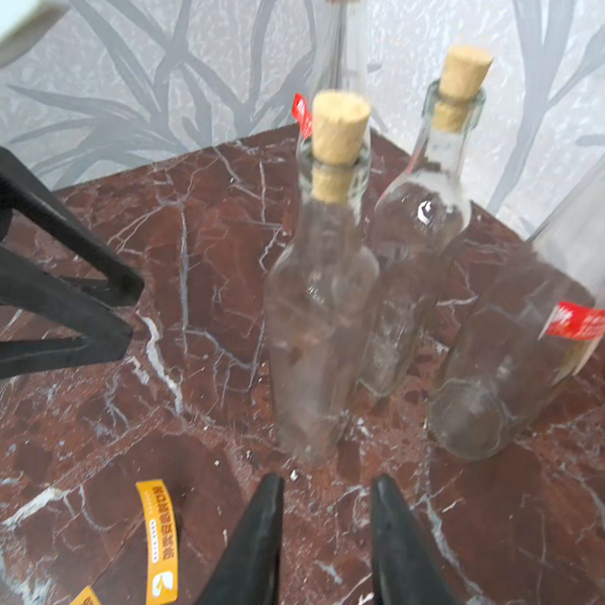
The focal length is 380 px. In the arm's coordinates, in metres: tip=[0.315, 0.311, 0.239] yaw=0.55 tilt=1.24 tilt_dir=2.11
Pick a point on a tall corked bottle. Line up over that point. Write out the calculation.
Tall corked bottle: at (422, 216)
Where the gripper would land: below the picture
Gap right in the picture ≈ 0.059 m
Gap up in the picture ≈ 0.155 m
Picture right, in the arm's axes = (cos(yaw), sin(yaw)) = (cos(0.55), sin(0.55)) = (0.853, 0.523)
Picture up, in the arm's axes = (-sin(yaw), cos(yaw)) = (-0.523, 0.853)
Move = gap right × picture right + gap up × picture up = 0.059 × (0.853, 0.523) + 0.155 × (-0.523, 0.853) = (-0.031, 0.163) m
Target = tip + move = (0.315, 0.311) + (-0.031, 0.163) = (0.284, 0.474) m
Length of the move = √((-0.031)² + 0.163²) = 0.166 m
Already lined up (within 0.02 m)? 0.166 ≥ 0.02, so no
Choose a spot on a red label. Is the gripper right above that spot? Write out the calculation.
Red label: at (576, 322)
Where the gripper would land: below the picture
Gap right in the picture ≈ 0.134 m
Gap up in the picture ≈ 0.095 m
Picture right, in the arm's axes = (cos(yaw), sin(yaw)) = (cos(0.55), sin(0.55)) = (0.853, 0.523)
Picture up, in the arm's axes = (-sin(yaw), cos(yaw)) = (-0.523, 0.853)
Move = gap right × picture right + gap up × picture up = 0.134 × (0.853, 0.523) + 0.095 × (-0.523, 0.853) = (0.065, 0.151) m
Target = tip + move = (0.315, 0.311) + (0.065, 0.151) = (0.380, 0.462) m
Length of the move = √(0.065² + 0.151²) = 0.164 m
Lined up (within 0.02 m)? 0.164 ≥ 0.02, so no
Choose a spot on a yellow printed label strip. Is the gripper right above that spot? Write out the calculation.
Yellow printed label strip: at (165, 583)
Where the gripper would land: below the picture
Gap right in the picture ≈ -0.101 m
Gap up in the picture ≈ 0.010 m
Picture right, in the arm's axes = (cos(yaw), sin(yaw)) = (cos(0.55), sin(0.55)) = (0.853, 0.523)
Picture up, in the arm's axes = (-sin(yaw), cos(yaw)) = (-0.523, 0.853)
Move = gap right × picture right + gap up × picture up = -0.101 × (0.853, 0.523) + 0.010 × (-0.523, 0.853) = (-0.091, -0.044) m
Target = tip + move = (0.315, 0.311) + (-0.091, -0.044) = (0.224, 0.267) m
Length of the move = √((-0.091)² + (-0.044)²) = 0.101 m
Lined up (within 0.02 m)? 0.101 ≥ 0.02, so no
